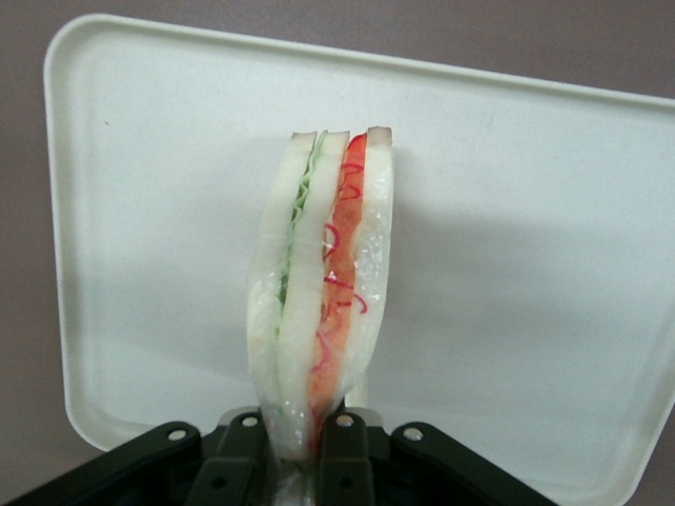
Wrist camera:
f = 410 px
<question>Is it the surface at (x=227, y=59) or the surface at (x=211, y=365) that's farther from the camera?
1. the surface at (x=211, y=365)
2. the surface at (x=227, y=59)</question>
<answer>1</answer>
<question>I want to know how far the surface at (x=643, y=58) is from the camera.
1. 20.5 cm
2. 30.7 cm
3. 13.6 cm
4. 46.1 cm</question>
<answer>1</answer>
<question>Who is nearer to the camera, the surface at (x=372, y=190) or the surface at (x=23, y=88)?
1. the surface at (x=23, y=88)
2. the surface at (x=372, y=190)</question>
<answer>2</answer>
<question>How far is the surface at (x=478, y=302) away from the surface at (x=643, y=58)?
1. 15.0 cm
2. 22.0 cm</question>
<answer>1</answer>
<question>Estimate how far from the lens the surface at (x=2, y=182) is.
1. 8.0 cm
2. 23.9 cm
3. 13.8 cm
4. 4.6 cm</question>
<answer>2</answer>
